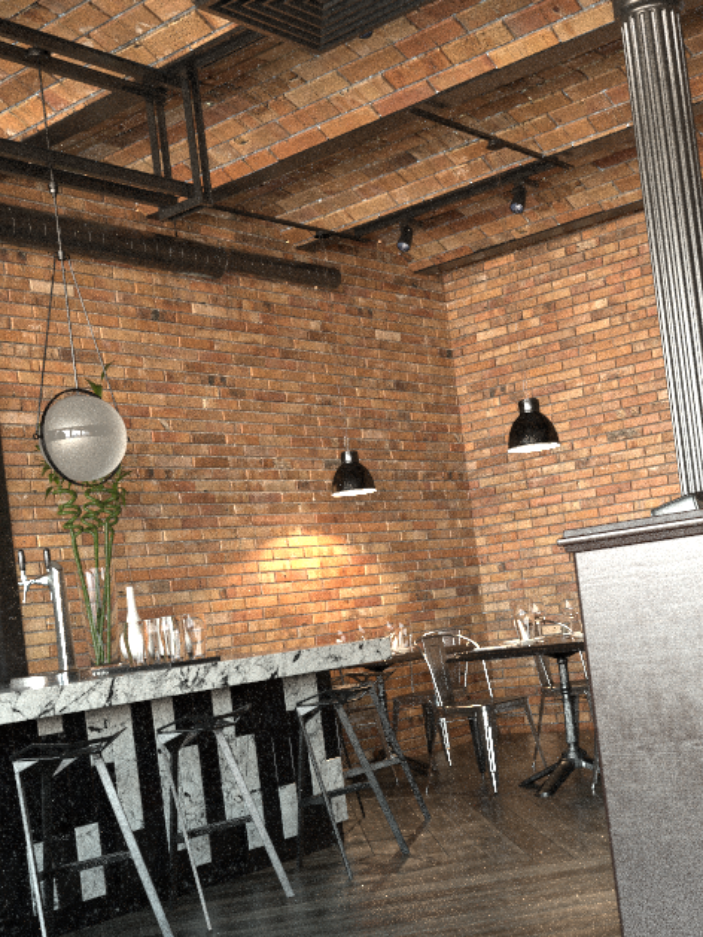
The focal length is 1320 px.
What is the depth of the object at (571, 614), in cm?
702.7
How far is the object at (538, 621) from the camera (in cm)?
683.7
